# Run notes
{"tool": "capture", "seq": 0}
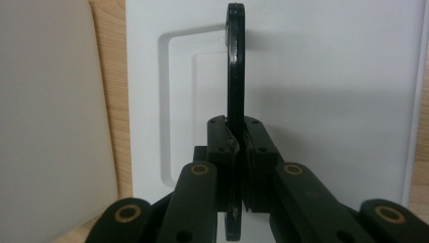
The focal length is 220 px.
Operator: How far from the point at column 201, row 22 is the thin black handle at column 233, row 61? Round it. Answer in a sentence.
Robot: The vector from the thin black handle at column 233, row 61 to the point at column 201, row 22 has a length of 9 cm.
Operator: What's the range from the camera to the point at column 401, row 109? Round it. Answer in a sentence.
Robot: From the viewpoint of this photo, the point at column 401, row 109 is 12 cm away.
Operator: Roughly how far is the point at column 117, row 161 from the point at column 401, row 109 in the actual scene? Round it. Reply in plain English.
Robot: Straight-line distance, the point at column 117, row 161 to the point at column 401, row 109: 24 cm.
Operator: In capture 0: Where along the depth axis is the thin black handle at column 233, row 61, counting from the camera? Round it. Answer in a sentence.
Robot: The distance from the camera to the thin black handle at column 233, row 61 comes out to 9 cm.
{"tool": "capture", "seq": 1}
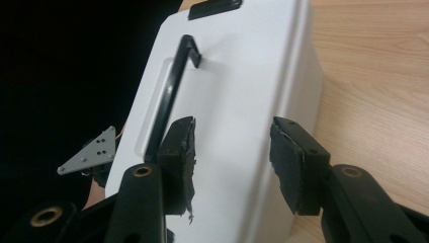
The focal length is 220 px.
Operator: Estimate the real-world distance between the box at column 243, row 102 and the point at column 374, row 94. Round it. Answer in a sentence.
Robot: The vector from the box at column 243, row 102 to the point at column 374, row 94 has a length of 17 cm.
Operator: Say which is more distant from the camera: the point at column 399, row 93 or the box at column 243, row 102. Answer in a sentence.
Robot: Comparing the point at column 399, row 93 with the box at column 243, row 102, the object at greater depth is the point at column 399, row 93.
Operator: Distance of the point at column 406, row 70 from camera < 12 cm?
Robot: No.
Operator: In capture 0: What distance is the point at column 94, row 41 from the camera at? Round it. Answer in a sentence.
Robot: From where the picture was taken, the point at column 94, row 41 is about 21 cm away.
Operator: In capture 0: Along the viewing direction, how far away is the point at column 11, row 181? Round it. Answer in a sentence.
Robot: The camera sees the point at column 11, row 181 at a depth of 15 cm.
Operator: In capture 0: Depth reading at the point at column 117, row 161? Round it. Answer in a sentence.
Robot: Seen from the camera, the point at column 117, row 161 lies at a depth of 23 cm.
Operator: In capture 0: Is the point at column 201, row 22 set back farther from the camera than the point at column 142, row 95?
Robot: No.
